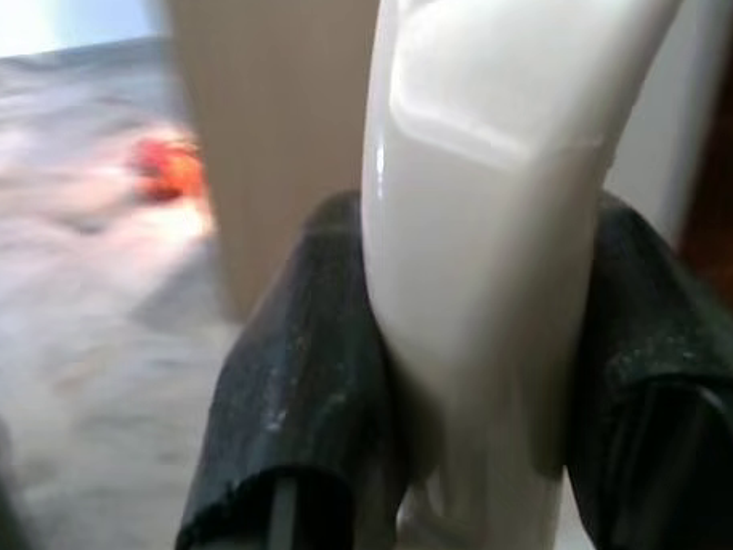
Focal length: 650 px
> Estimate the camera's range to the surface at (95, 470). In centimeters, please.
104.5cm
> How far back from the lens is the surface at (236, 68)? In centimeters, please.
100.4cm
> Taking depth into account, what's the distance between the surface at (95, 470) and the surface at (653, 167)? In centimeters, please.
92.8cm
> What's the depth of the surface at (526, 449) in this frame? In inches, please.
2.7in
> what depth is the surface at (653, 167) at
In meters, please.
0.799m
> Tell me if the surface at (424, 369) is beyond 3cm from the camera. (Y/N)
Y
